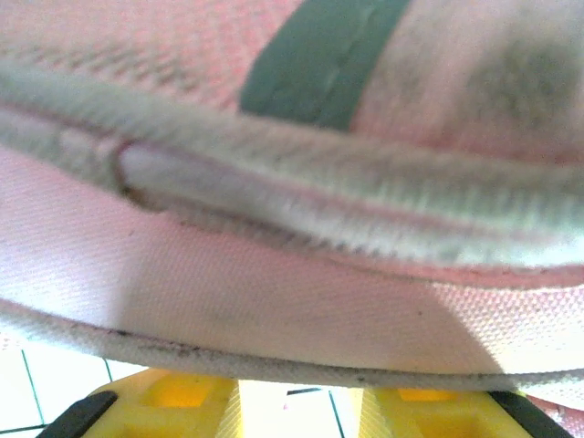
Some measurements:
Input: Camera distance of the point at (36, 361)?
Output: Approx. 35.2 centimeters.
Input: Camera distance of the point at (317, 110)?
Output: Approx. 5.0 centimeters.
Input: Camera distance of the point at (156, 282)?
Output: Approx. 5.8 centimeters.
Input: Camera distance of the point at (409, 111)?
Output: Approx. 5.0 centimeters.
